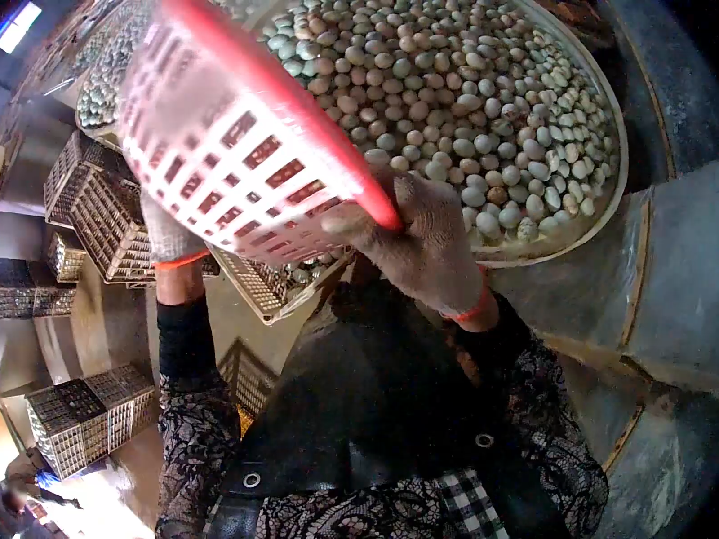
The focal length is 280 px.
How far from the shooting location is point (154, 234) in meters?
0.20

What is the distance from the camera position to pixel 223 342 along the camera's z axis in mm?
1316

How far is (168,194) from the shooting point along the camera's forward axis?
13.7 centimetres

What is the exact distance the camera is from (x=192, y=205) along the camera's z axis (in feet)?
0.47

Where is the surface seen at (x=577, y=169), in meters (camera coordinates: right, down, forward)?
(0.523, -0.240, 0.470)

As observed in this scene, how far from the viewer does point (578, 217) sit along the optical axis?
1.521ft

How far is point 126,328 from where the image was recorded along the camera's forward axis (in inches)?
49.38

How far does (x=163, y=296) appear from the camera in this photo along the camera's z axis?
23.0 centimetres

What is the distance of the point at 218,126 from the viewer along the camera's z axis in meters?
0.11

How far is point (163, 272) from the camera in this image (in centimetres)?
22.4
